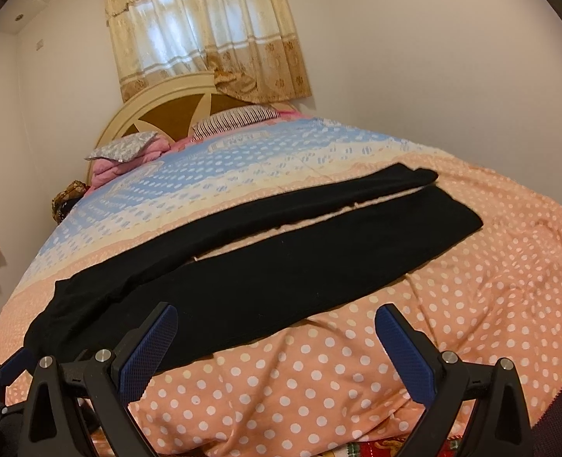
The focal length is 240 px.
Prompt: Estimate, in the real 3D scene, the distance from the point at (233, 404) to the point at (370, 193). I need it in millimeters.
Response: 352 millimeters

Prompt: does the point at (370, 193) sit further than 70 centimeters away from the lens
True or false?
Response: false

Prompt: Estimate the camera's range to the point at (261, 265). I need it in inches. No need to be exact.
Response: 11 inches

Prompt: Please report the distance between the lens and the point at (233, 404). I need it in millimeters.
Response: 166 millimeters

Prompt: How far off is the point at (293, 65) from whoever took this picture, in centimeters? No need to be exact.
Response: 164 centimeters

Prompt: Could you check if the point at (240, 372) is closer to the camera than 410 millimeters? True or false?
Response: true

